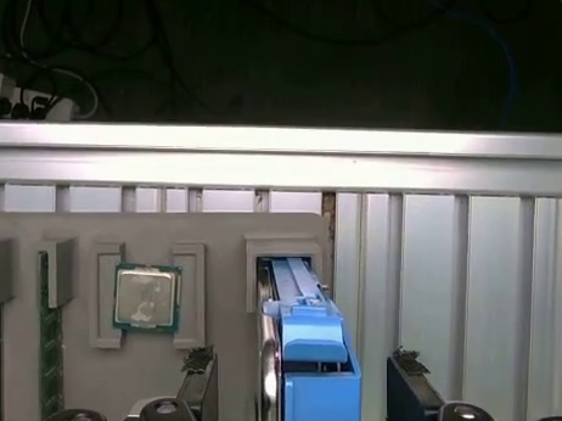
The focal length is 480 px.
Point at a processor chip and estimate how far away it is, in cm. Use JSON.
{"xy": [149, 298], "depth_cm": 26.7}
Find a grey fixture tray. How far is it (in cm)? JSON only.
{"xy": [84, 231], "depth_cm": 27.7}
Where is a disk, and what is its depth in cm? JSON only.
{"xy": [309, 370], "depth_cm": 13.0}
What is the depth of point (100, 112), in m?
1.107
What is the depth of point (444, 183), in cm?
28.6
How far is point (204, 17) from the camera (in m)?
1.100
